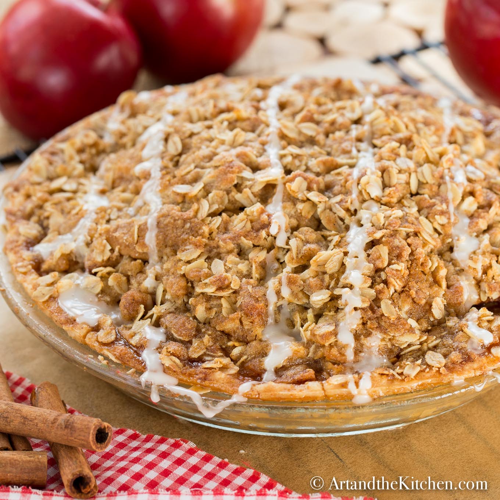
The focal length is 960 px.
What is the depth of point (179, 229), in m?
0.43
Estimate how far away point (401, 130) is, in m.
0.46
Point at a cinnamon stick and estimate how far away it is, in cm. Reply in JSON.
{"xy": [66, 453], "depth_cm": 38.8}
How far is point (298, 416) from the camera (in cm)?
38.5
